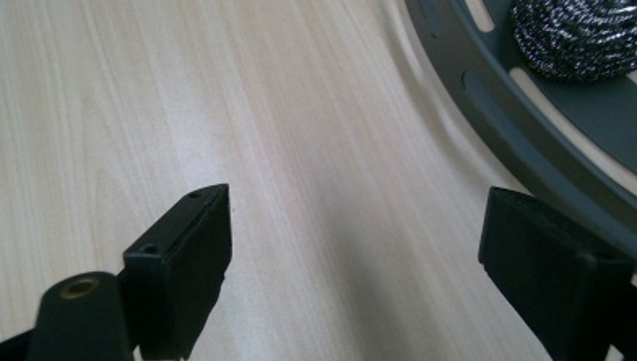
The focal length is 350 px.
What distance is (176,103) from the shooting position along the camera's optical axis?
6.88 inches

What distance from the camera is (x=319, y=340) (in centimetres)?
14.6

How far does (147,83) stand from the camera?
0.18m

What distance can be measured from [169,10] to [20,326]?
0.17 meters

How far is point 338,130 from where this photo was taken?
16.3 centimetres

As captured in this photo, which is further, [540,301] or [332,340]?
[332,340]

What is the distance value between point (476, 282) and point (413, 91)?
0.285 feet

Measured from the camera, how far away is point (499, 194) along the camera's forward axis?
3.46 inches

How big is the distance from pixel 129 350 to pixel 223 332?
10.9cm

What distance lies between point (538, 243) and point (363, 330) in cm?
9.1

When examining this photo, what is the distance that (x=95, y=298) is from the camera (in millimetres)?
61

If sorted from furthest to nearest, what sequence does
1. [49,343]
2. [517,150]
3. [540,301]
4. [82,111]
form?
[82,111], [517,150], [540,301], [49,343]

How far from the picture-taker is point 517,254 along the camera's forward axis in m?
0.08

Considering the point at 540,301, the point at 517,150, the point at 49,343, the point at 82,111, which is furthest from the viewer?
the point at 82,111

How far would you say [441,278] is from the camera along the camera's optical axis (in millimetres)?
145

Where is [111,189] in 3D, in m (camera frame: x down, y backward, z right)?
(0.004, -0.170, -0.099)

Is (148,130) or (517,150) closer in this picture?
(517,150)

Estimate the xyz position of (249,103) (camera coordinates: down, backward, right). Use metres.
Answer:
(-0.037, -0.170, -0.033)

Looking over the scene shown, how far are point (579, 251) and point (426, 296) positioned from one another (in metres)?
0.09

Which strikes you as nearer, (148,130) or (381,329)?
(381,329)

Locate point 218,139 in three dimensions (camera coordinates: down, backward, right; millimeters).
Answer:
(-20, -168, -47)

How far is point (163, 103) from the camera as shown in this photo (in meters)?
0.18
